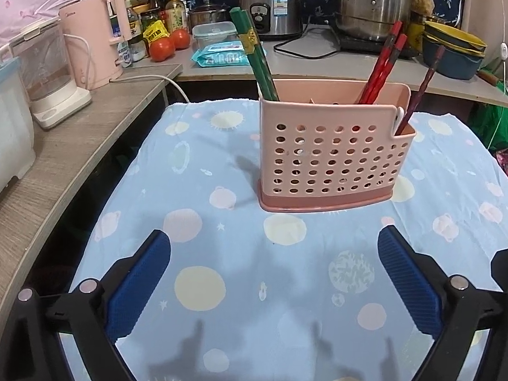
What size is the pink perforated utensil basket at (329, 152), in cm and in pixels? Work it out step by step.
True size: about 15.9 cm
Opposite edges: (336, 209), (337, 80)
Apparent size = sqrt((337 - 336)^2 + (209 - 80)^2) = 129 px
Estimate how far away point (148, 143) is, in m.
0.426
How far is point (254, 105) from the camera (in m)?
0.526
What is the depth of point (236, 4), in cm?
102.5
